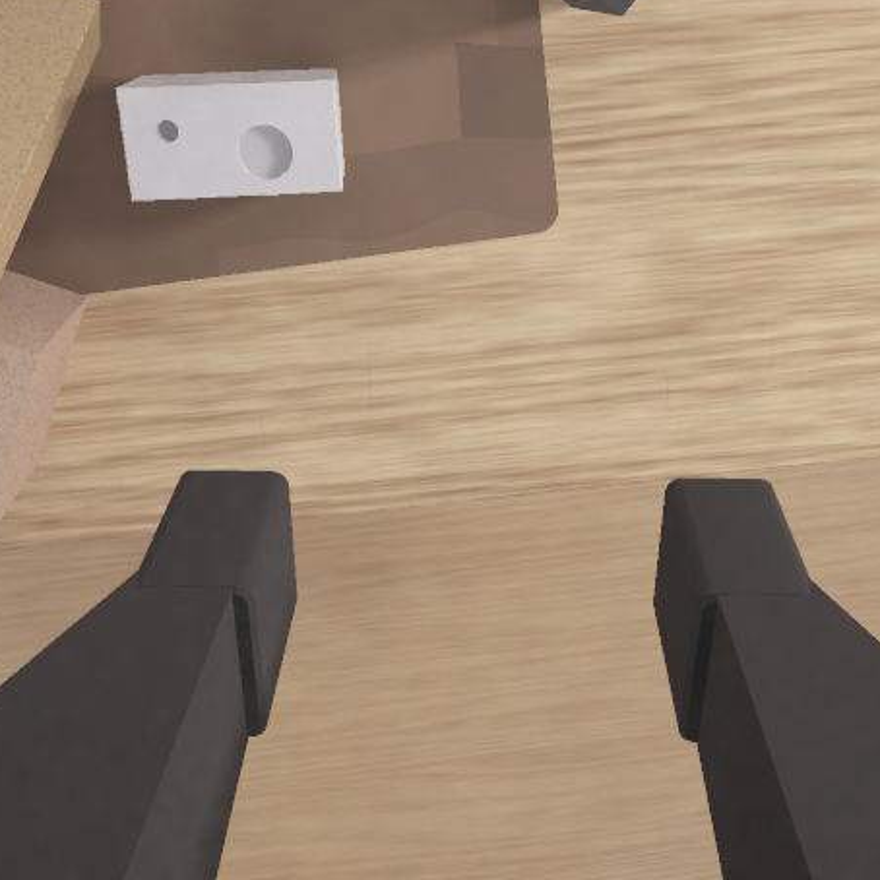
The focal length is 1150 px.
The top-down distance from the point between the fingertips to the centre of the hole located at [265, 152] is 4.8 centimetres.
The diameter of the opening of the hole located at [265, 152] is 2.0 centimetres.
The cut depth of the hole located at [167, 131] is 0.6 centimetres.
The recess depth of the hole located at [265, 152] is 0.6 centimetres.
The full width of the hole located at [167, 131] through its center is 0.8 centimetres.
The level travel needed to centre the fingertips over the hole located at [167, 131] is 8.2 centimetres.
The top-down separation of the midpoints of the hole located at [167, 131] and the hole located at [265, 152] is 3.6 centimetres.
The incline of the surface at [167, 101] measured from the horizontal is 0°.
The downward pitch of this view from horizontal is 68°.
